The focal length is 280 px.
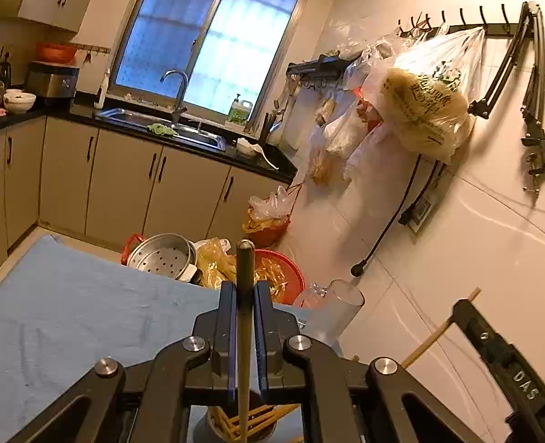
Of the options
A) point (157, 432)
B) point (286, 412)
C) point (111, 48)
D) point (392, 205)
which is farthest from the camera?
point (111, 48)

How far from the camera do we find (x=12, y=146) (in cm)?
83.1

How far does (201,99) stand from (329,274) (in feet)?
5.117

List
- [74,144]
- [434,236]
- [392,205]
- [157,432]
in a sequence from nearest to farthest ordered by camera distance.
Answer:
[157,432], [434,236], [392,205], [74,144]

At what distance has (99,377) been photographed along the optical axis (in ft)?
0.185

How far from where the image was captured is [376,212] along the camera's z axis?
0.704 metres

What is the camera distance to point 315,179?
1127 millimetres

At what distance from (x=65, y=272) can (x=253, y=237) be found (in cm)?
101.1

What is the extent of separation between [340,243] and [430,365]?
528 mm

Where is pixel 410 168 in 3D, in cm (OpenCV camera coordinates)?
(36.0, -13.2, 65.4)

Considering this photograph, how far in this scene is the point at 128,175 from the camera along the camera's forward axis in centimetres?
131.1

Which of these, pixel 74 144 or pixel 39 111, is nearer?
pixel 39 111

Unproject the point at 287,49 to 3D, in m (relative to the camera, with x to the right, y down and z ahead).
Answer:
(0.136, -1.179, 1.681)

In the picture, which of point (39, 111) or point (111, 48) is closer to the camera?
point (39, 111)

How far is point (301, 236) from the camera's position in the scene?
4.006 ft

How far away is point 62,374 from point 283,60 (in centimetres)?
200.3

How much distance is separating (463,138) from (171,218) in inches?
54.82

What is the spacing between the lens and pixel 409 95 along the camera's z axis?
1.555 feet

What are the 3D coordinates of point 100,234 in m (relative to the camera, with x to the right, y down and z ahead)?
(-1.011, 0.082, 1.436)

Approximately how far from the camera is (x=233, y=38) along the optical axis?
5.541 feet

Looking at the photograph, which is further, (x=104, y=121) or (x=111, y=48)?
(x=111, y=48)

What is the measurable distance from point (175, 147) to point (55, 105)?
0.780m

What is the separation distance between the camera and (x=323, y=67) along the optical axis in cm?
118.4
